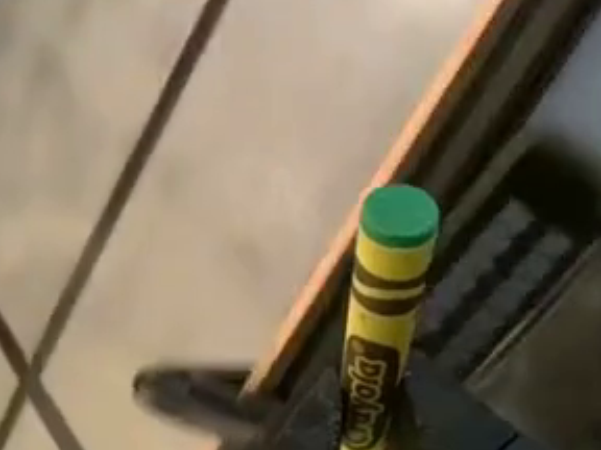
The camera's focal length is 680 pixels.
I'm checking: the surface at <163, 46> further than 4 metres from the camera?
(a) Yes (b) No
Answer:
(b) No
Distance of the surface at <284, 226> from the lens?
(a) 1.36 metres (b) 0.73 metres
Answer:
(a) 1.36 metres
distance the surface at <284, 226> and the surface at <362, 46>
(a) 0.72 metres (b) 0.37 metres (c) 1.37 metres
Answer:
(b) 0.37 metres
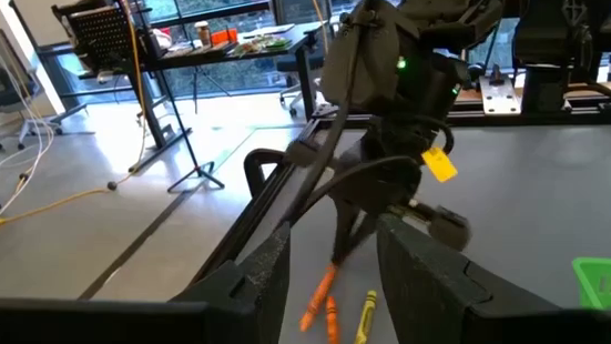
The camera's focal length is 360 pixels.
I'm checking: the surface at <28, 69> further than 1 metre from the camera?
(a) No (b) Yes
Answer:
(b) Yes
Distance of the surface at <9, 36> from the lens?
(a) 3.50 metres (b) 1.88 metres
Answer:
(a) 3.50 metres
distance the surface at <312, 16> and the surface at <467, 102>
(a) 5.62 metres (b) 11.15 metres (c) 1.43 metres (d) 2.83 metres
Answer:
(d) 2.83 metres
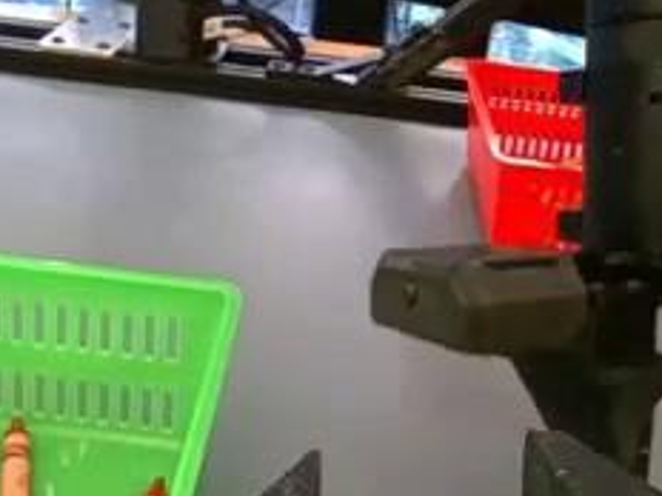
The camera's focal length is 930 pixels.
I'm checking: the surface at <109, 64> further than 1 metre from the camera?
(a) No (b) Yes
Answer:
(a) No
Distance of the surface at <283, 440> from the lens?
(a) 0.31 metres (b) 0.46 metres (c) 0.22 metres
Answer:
(a) 0.31 metres
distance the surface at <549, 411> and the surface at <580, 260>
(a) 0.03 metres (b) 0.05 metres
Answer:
(b) 0.05 metres
